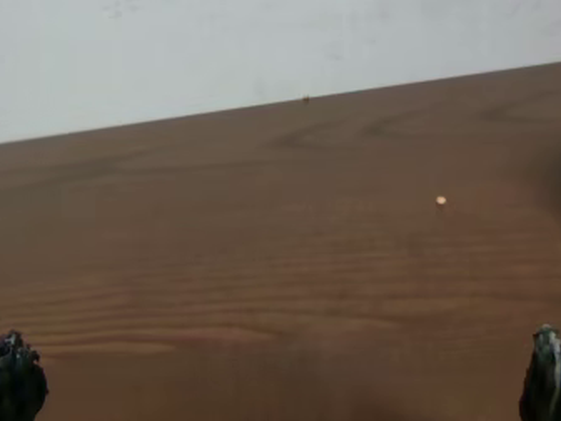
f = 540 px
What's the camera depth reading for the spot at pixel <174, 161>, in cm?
The spot at pixel <174, 161> sits 52.4 cm from the camera.
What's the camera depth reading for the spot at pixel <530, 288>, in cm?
The spot at pixel <530, 288> sits 32.3 cm from the camera.
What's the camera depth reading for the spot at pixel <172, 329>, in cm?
The spot at pixel <172, 329> sits 33.9 cm from the camera.
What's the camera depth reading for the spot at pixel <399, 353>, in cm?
The spot at pixel <399, 353> sits 29.9 cm from the camera.
